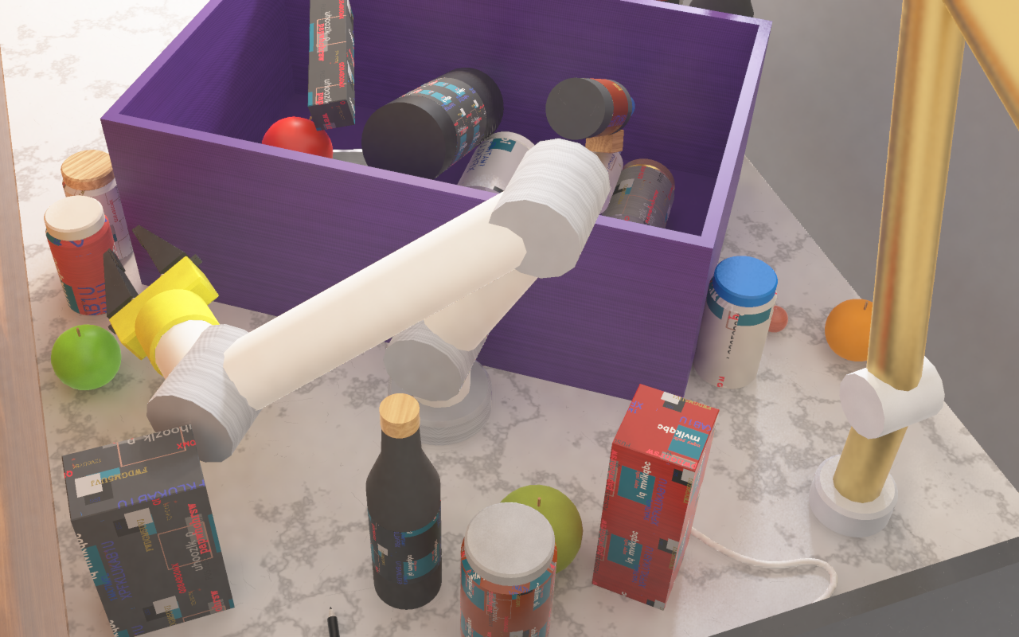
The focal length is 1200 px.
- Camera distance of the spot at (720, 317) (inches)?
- Approx. 45.9 in.
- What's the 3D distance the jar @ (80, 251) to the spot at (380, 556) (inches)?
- Approx. 18.6 in.
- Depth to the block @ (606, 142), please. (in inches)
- Approx. 52.1 in.
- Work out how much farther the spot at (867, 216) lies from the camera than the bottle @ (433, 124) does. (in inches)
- Approx. 13.2 in.
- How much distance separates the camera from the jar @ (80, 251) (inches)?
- Approx. 47.6 in.
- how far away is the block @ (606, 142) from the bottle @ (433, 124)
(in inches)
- Approx. 9.2 in.
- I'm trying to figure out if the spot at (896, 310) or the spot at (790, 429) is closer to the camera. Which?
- The spot at (896, 310).
